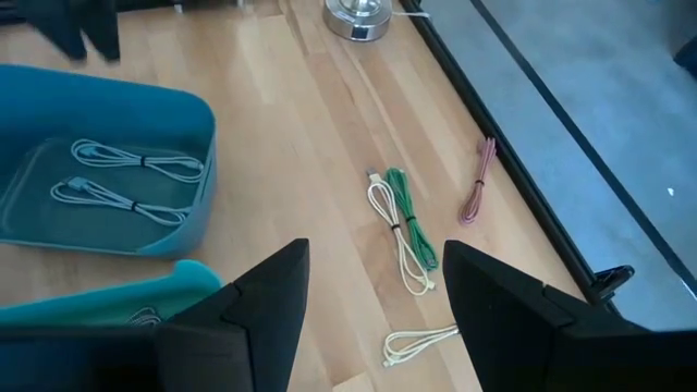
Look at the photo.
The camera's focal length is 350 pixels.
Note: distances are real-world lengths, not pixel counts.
line length point x=660, y=272 to point x=36, y=187:
7 feet
closer one (point x=553, y=87, point x=65, y=33):
point x=65, y=33
distance camera to point x=660, y=272:
5 feet
farther of point x=450, y=23 and point x=597, y=299:
point x=450, y=23
point x=669, y=28 depth estimate:
8 feet
